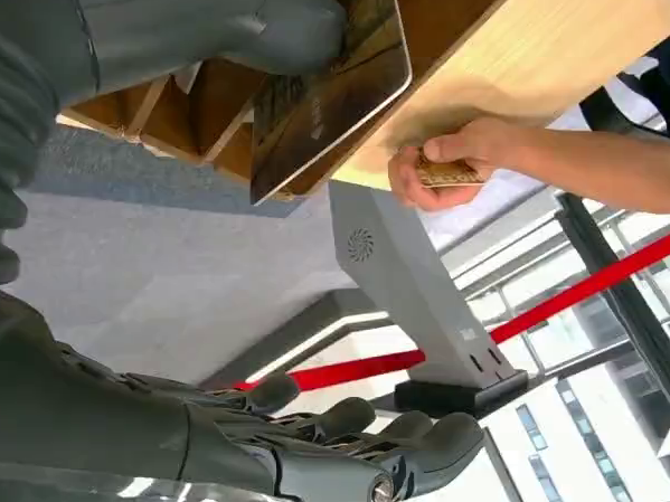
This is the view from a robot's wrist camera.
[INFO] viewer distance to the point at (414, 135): 17.5in
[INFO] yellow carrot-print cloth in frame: false
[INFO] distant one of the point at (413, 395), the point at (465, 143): the point at (413, 395)
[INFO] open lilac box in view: false
